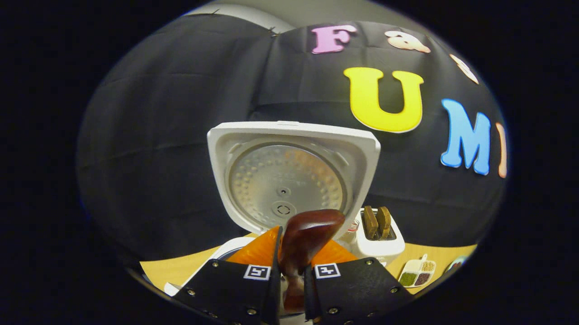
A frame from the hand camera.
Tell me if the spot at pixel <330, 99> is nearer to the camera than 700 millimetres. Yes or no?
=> yes
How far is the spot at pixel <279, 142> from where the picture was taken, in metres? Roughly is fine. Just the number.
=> 0.17
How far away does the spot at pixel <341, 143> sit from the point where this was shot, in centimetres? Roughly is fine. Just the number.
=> 16
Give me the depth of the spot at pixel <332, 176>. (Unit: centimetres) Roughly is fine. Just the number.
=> 17
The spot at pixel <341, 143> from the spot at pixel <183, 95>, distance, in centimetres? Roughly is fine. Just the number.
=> 100
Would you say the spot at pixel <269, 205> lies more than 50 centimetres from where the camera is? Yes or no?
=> no
